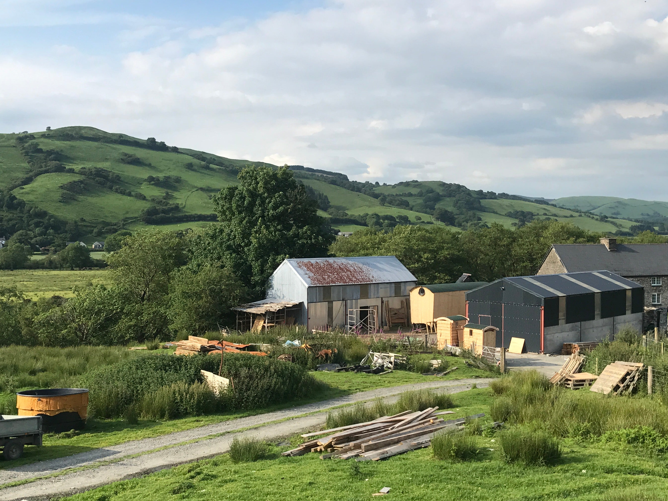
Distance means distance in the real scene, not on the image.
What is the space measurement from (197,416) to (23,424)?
5795 mm

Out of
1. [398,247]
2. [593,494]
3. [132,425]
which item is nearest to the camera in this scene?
[593,494]

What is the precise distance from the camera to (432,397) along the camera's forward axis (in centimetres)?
1917

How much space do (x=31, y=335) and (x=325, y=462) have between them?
2845 centimetres

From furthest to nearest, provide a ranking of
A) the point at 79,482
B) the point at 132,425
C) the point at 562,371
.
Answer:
the point at 562,371 → the point at 132,425 → the point at 79,482

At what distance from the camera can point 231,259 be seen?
48.8 metres

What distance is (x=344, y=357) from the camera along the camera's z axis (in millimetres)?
30792

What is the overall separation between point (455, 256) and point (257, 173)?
24775mm

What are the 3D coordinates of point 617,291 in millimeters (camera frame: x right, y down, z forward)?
(18982, 2771, 41936)

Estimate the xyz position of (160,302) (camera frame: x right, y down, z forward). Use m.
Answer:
(-12.32, 3.73, 43.90)

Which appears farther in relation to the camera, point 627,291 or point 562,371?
point 627,291

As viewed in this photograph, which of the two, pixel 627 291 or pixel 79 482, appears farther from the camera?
pixel 627 291

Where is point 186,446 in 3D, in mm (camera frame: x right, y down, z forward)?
(-3614, 4816, 15072)

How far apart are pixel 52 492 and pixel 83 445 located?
397cm

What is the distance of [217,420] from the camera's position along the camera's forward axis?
60.7 ft

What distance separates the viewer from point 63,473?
12730 millimetres

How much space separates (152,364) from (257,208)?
3096 centimetres

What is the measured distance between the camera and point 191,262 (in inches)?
1961

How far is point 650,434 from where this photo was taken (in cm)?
1278

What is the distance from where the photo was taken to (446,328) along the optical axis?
37.8m

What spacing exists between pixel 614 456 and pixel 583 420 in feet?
8.87

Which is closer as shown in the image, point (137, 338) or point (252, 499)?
point (252, 499)

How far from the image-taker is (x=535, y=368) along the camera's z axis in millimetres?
29901
